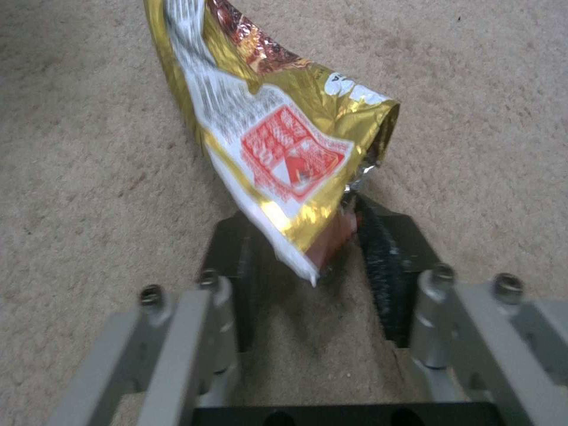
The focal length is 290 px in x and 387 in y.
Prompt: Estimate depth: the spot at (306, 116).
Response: 119 mm

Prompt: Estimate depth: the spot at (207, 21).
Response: 133 mm

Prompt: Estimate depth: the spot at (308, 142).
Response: 116 mm

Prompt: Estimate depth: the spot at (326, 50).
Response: 180 mm

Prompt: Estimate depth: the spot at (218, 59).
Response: 127 mm

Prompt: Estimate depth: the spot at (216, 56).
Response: 128 mm

